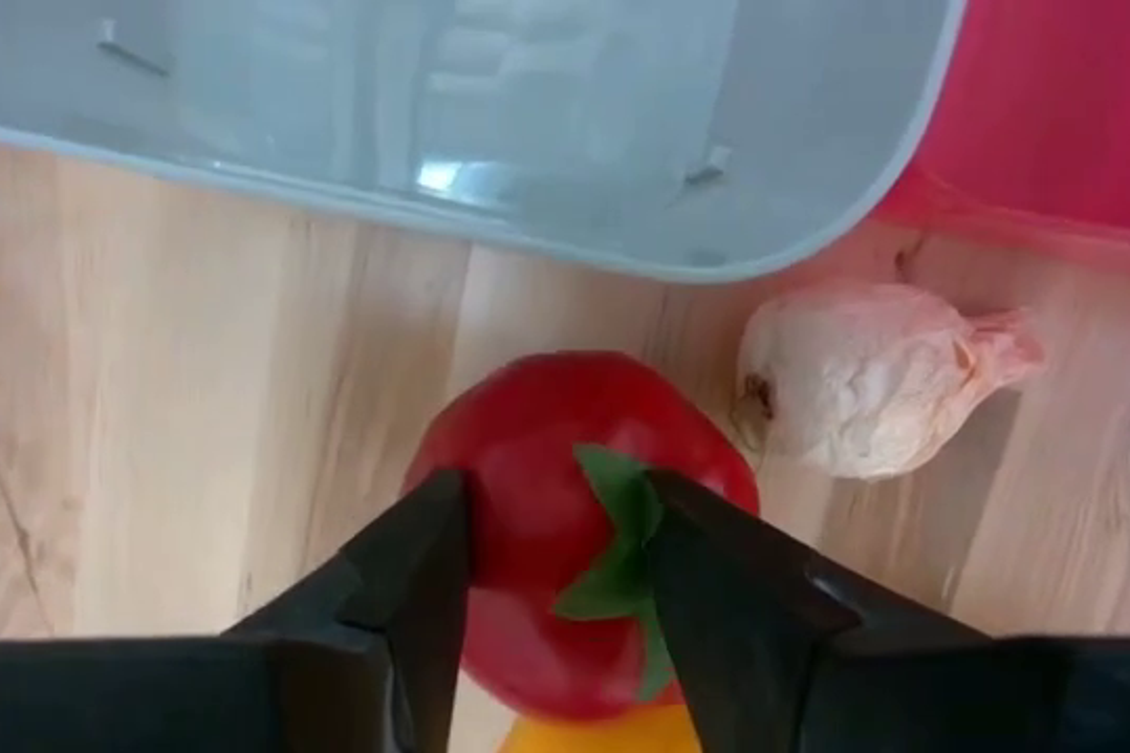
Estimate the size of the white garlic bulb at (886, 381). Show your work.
Physical size ~ 4.8 cm
Edges: (738, 372), (997, 388)
Size in the image = sqrt((997 - 738)**2 + (388 - 372)**2) = 259 px
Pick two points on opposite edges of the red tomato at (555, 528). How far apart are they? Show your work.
Physical size ~ 5.7 cm
Edges: (467, 672), (652, 372)
Size in the image = sqrt((652 - 467)**2 + (672 - 372)**2) = 352 px
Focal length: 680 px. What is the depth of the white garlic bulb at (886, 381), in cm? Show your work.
Depth = focal length * physical size / size in the image = 680 * 4.8 / 259 = 12.6 cm
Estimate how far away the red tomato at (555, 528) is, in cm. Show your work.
Depth = focal length * physical size / size in the image = 680 * 5.7 / 352 = 11.0 cm
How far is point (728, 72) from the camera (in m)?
0.141
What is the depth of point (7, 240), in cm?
16.1
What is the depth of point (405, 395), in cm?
16.1
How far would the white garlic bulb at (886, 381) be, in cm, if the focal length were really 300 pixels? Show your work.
Depth = focal length * physical size / size in the image = 300 * 4.8 / 259 = 5.6 cm
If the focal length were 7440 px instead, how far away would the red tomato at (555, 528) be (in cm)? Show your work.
Depth = focal length * physical size / size in the image = 7440 * 5.7 / 352 = 120.5 cm
